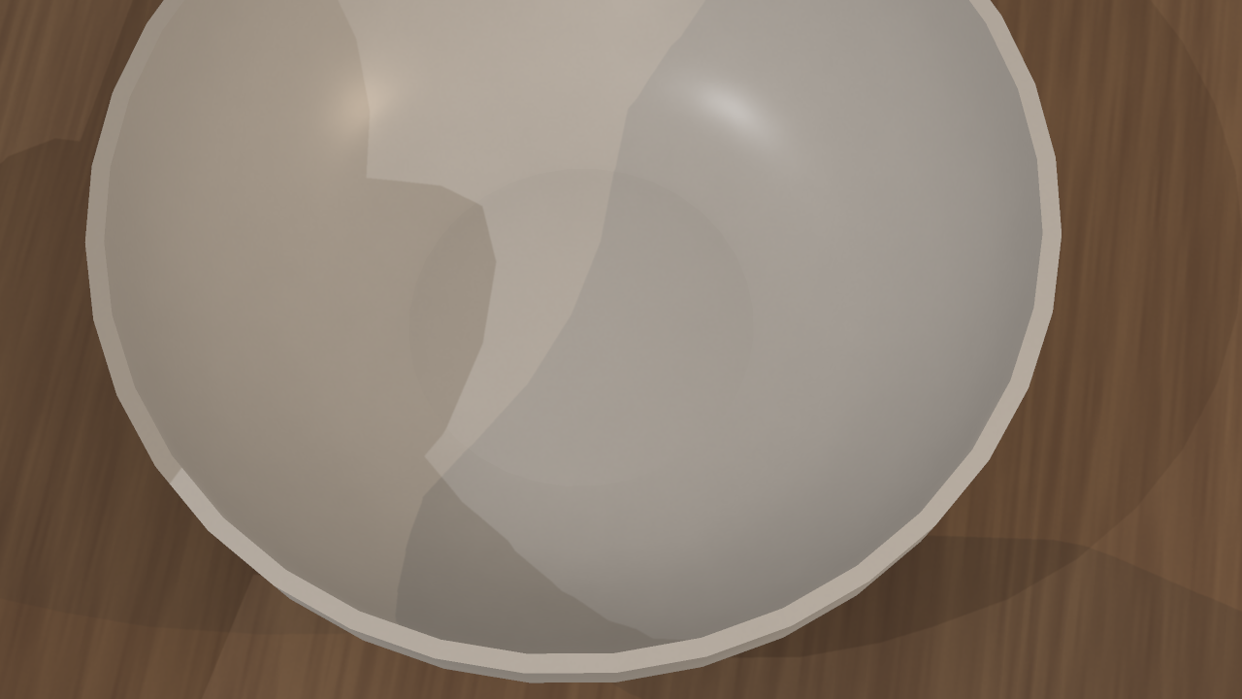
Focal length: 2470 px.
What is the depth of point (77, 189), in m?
0.456
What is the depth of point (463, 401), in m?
0.435
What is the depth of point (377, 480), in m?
0.425
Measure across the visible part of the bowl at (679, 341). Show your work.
Physical size ≈ 14.7 cm
Opposite edges: (100, 341), (1042, 341)
Size in pixels = 1042 - 100 = 942 px
